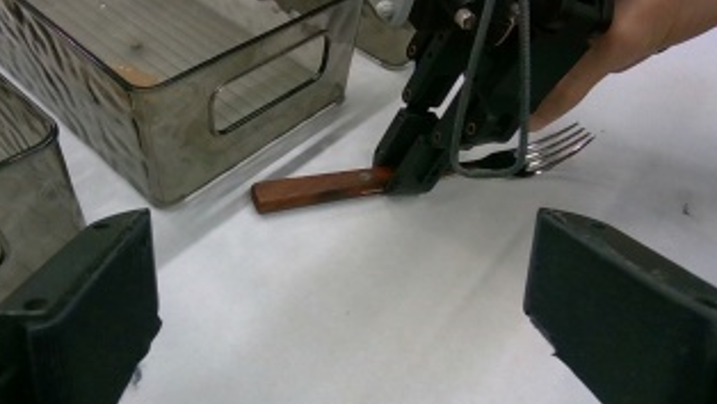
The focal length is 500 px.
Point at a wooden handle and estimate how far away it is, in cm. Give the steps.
Location: (284, 195)
Edge pixels: (255, 199), (392, 175)
Apparent size = sqrt((392 - 255)^2 + (199 - 175)^2) = 139 px
Actual size ≈ 7.6 cm
Distance from the camera = focal length * actual size / apparent size = 500 * 7.6 / 139 = 27.3 cm
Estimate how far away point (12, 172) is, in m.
0.17
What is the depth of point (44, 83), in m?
0.27
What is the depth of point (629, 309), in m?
0.07
